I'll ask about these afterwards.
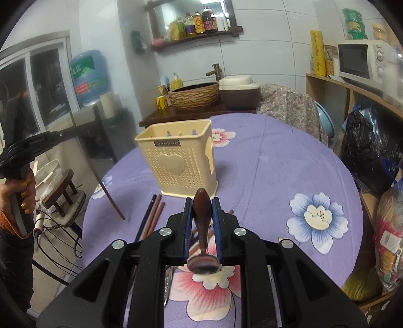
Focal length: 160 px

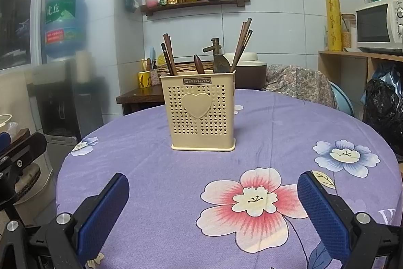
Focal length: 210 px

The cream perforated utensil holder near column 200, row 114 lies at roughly 40.0 cm from the camera.
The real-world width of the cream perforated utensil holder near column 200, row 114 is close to 13.2 cm.
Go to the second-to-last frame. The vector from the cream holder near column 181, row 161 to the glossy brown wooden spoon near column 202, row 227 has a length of 17.7 cm.
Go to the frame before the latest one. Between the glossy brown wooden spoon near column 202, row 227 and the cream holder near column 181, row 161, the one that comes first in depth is the glossy brown wooden spoon.
